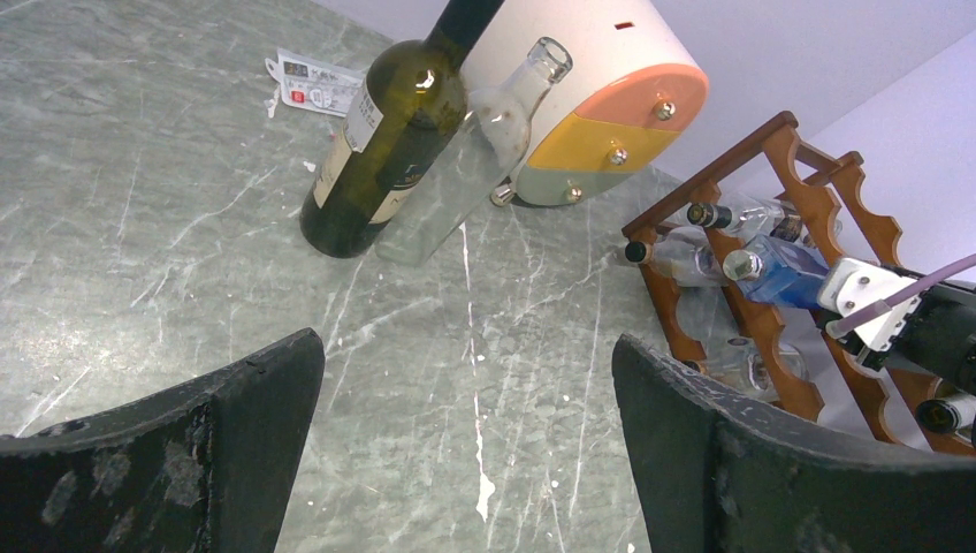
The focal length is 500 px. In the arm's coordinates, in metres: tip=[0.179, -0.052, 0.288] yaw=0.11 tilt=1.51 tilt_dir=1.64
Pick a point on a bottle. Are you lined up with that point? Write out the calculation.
Bottle: pixel (408, 110)
Spot straight below the gripper: (255, 497)
Error right in the picture ≈ 0.000 m
Error up in the picture ≈ 0.211 m
Picture right, in the arm's axes = (cos(yaw), sin(yaw)) = (cos(0.11), sin(0.11)) = (0.994, 0.110)
Picture up, in the arm's axes = (-sin(yaw), cos(yaw)) = (-0.110, 0.994)
Move = error right · picture right + error up · picture up = 0.000 · (0.994, 0.110) + 0.211 · (-0.110, 0.994) = (-0.023, 0.210) m
Target = tip + move = (0.179, -0.052) + (-0.023, 0.210) = (0.156, 0.158) m
Distance to move = √((-0.023)² + 0.210²) = 0.211 m
Lined up (within 0.02 m)? 0.211 ≥ 0.02, so no
